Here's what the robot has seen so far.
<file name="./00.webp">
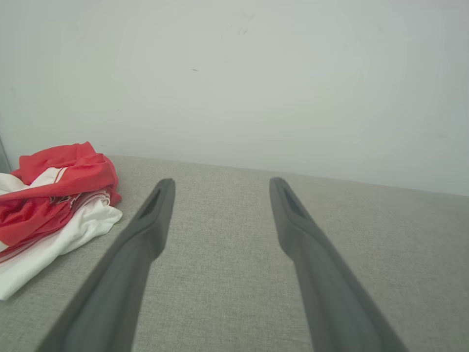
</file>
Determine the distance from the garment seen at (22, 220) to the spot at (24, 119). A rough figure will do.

64 centimeters

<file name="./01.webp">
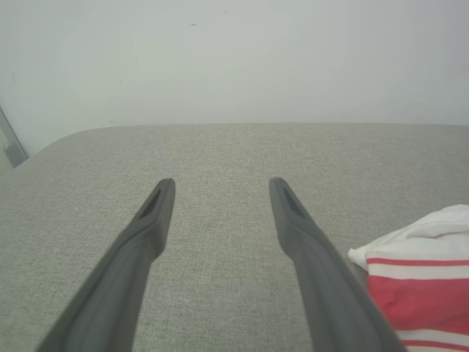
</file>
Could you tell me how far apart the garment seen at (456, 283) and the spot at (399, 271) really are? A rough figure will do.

4 centimeters

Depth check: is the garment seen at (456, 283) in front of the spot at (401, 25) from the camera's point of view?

yes

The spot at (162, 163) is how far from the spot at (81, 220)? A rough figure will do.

12 centimeters

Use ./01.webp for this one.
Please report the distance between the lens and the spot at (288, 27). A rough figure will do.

52 centimeters

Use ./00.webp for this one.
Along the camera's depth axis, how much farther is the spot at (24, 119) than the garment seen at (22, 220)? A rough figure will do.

44 centimeters

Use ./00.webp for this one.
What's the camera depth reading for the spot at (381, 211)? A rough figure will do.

38 centimeters

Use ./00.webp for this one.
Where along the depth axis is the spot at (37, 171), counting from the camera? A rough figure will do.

34 centimeters

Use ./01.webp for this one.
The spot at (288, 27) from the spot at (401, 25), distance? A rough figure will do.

25 centimeters

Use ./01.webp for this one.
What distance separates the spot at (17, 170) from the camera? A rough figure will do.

37 centimeters

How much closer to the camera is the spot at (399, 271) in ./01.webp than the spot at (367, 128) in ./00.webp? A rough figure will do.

46 centimeters

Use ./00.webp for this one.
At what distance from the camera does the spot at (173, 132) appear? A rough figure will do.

66 centimeters

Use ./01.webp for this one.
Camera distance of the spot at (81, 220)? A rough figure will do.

25 centimeters

